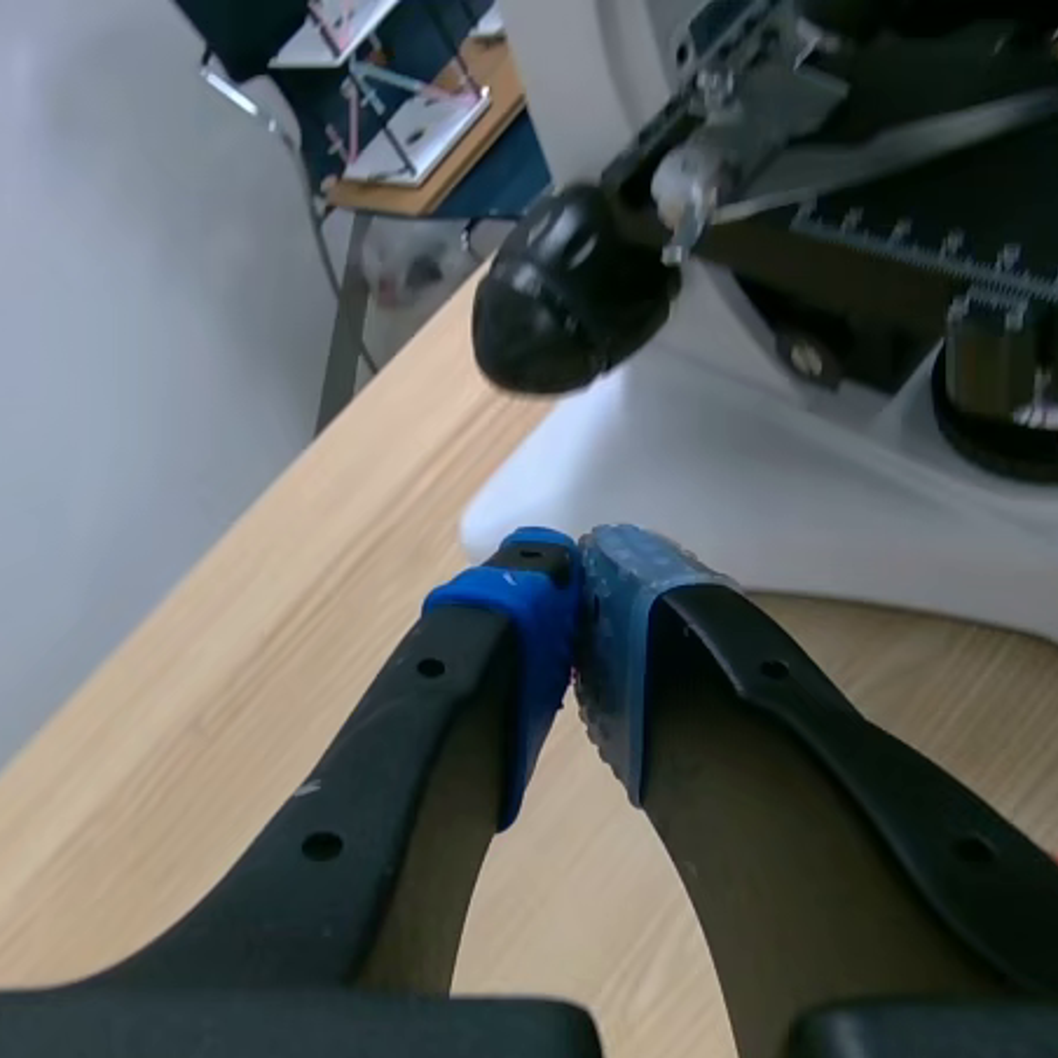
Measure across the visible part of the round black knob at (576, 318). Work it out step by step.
Physical size ~ 4.9 cm
Edge pixels: (505, 242), (618, 363)
Apparent size = sqrt((618 - 505)**2 + (363 - 242)**2) = 166 px
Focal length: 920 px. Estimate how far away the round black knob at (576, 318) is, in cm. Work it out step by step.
Distance = focal length * physical size / apparent size = 920 * 4.9 / 166 = 27.2 cm
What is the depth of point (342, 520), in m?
0.467
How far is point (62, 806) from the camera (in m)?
0.446
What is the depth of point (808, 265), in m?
0.179
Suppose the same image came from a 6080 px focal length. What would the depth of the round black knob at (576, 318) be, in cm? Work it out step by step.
Distance = focal length * physical size / apparent size = 6080 * 4.9 / 166 = 179.5 cm
